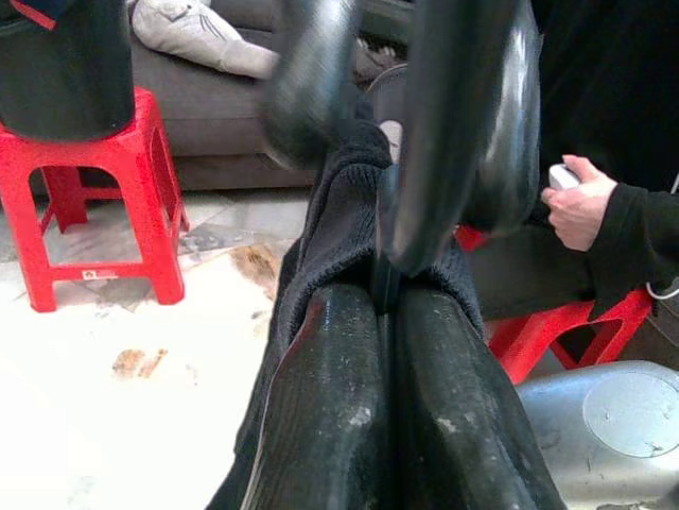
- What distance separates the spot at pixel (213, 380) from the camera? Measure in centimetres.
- It's 89.8 cm away.
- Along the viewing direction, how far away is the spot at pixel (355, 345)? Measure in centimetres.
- Around 6.1 cm.
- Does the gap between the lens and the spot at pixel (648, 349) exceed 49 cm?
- Yes.
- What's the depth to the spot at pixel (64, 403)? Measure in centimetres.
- Maybe 80.5 cm.
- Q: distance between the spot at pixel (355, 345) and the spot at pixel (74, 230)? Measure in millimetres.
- About 1231 mm.
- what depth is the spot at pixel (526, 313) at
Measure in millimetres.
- Roughly 602 mm from the viewpoint.
